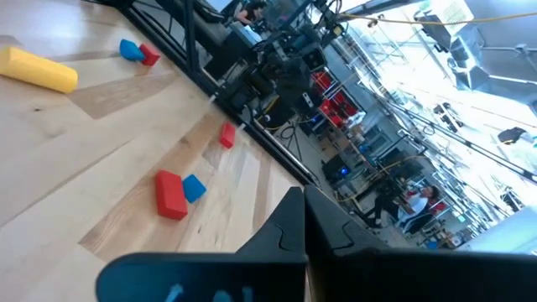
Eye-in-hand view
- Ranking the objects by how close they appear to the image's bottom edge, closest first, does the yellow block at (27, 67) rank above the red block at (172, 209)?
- no
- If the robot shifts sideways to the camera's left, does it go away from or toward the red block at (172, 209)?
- toward
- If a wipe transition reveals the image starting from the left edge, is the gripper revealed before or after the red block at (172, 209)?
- after
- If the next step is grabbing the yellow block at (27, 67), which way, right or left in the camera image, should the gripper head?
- left
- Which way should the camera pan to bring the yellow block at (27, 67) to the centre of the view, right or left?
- left
